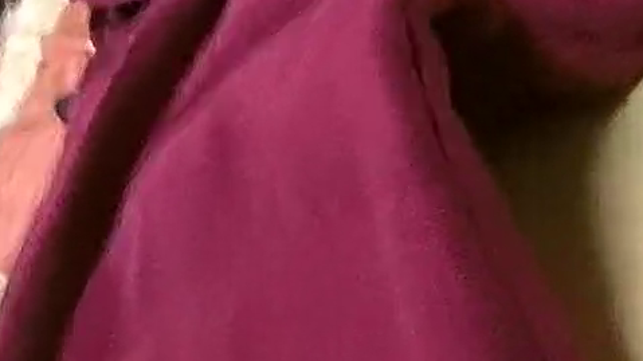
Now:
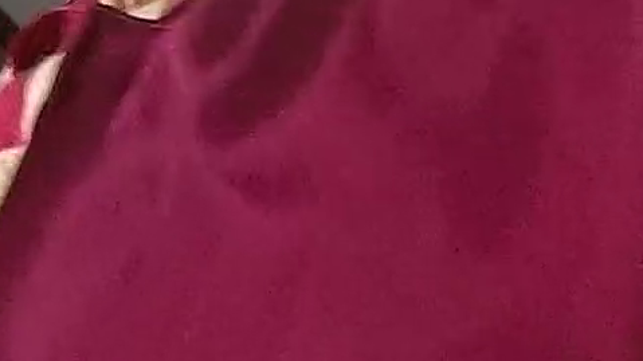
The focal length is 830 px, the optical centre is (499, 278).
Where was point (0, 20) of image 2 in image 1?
out of view
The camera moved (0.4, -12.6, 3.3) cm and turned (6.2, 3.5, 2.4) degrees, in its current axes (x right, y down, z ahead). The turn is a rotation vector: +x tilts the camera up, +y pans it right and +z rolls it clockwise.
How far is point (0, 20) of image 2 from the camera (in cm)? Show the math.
Match in image 1: out of view, so can't triangulate
Depth by eye: about 170.5 cm
